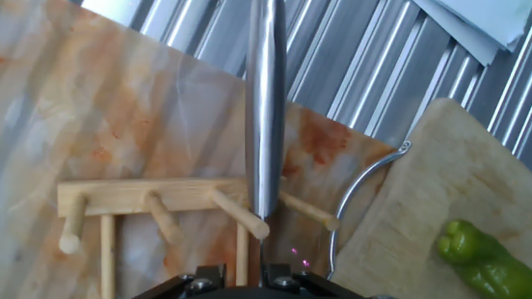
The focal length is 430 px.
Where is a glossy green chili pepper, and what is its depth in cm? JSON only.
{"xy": [515, 294], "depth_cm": 36.1}
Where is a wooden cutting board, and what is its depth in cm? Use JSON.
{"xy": [459, 178], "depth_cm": 37.5}
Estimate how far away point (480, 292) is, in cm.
37.7
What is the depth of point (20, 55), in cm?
26.8
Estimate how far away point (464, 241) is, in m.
0.34
